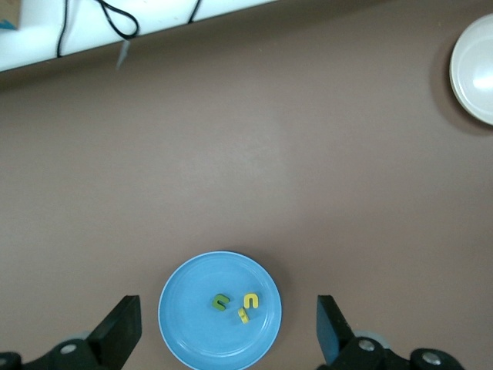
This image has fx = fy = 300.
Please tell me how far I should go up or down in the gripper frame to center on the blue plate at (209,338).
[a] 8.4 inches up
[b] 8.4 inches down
b

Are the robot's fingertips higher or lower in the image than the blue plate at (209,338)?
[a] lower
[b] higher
b

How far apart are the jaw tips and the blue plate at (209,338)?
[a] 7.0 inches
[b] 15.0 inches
b

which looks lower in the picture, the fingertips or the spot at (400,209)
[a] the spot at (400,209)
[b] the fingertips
b

